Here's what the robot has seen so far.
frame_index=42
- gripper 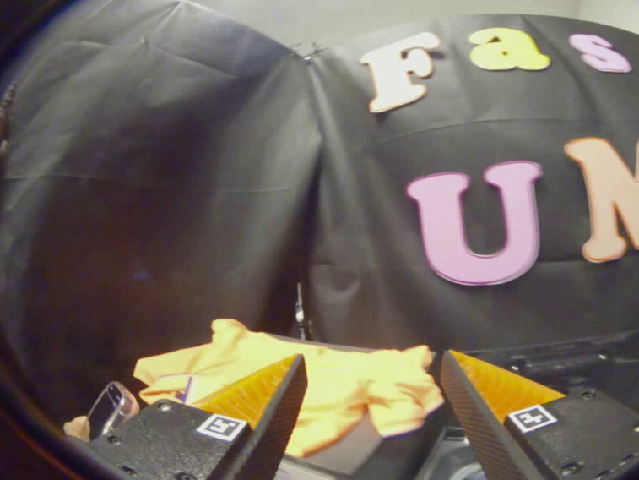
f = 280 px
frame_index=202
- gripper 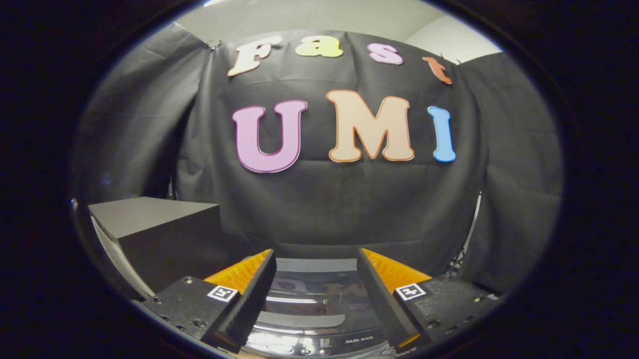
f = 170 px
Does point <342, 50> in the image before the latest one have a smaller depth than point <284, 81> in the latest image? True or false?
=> false
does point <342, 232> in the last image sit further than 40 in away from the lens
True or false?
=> false
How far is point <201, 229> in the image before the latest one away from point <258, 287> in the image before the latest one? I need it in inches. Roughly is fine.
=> 8
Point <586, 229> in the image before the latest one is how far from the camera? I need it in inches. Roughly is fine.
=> 14
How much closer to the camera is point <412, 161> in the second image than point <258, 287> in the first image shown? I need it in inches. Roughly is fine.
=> 4
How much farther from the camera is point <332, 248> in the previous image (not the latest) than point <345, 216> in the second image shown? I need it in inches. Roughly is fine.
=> 5
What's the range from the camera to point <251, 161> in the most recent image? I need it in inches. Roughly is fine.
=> 23
